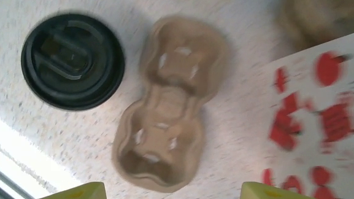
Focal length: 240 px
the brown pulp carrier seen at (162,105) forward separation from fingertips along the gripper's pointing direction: 0.192 meters
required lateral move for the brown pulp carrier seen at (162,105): left
